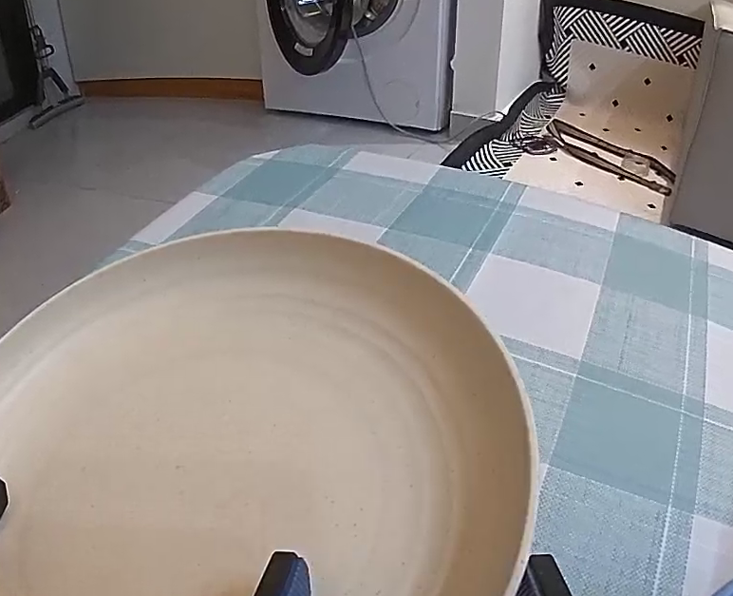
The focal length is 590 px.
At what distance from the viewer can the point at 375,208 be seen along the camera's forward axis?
17.04 inches

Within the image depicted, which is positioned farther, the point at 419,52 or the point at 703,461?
the point at 419,52

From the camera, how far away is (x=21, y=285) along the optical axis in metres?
1.238

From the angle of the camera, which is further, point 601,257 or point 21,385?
point 601,257

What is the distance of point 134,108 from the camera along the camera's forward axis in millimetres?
2141

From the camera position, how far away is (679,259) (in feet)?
1.250

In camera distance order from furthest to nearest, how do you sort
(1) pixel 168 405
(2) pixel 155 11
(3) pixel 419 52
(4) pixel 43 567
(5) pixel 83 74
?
(5) pixel 83 74 > (2) pixel 155 11 > (3) pixel 419 52 > (1) pixel 168 405 > (4) pixel 43 567

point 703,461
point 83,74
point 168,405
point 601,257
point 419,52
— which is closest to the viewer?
point 168,405

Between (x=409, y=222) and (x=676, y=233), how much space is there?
0.207 m

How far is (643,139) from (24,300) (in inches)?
71.70

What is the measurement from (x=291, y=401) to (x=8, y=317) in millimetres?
1241

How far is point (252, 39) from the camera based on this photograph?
1865 millimetres

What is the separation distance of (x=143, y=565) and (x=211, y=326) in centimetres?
8.8

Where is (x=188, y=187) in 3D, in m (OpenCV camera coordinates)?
(-0.479, -0.313, 1.518)

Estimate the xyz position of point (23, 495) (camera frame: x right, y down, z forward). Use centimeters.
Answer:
(-11.9, 6.0, 16.6)

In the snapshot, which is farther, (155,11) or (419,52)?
(155,11)

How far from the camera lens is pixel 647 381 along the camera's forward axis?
28.8cm

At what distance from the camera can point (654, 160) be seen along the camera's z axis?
5.025 feet

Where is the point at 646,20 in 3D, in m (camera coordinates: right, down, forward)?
(0.870, -0.965, 1.606)

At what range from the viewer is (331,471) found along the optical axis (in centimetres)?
16.2

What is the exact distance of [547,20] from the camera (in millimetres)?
1763

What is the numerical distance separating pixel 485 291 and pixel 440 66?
1346 mm

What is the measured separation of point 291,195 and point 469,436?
1.109 ft
